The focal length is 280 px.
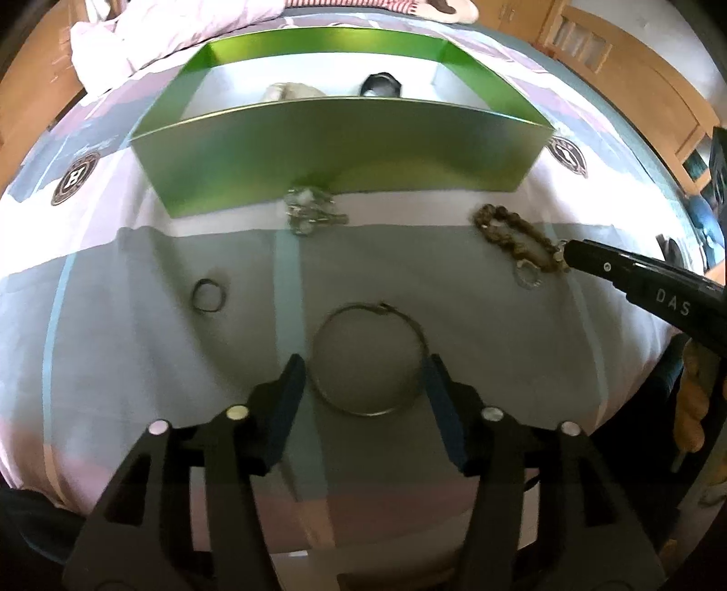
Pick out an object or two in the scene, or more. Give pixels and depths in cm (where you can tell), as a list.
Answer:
- thin metal bangle (323, 395)
- green box (346, 150): 14.4 cm
- tangled silver chain (308, 209)
- small dark ring (209, 295)

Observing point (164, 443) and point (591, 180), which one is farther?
point (591, 180)

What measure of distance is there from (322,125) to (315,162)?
2.6 centimetres

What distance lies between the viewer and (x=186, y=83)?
5.78 inches

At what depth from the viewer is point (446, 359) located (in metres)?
0.14

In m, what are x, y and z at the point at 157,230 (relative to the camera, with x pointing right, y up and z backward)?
(-0.136, 0.038, -0.145)

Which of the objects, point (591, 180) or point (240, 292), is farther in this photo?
point (591, 180)

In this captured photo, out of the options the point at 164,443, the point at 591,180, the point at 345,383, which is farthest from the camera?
the point at 591,180

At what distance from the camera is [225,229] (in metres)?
0.16

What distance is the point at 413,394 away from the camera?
12.9 centimetres

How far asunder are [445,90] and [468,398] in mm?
328

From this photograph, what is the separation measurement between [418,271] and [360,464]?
0.11 metres

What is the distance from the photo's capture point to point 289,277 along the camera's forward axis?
0.15m

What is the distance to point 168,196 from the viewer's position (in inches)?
5.33

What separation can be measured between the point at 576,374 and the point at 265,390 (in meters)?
0.19

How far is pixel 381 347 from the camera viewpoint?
13.8 centimetres

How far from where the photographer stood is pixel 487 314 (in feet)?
0.50

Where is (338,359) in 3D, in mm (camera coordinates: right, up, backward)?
(-12, -34, -133)
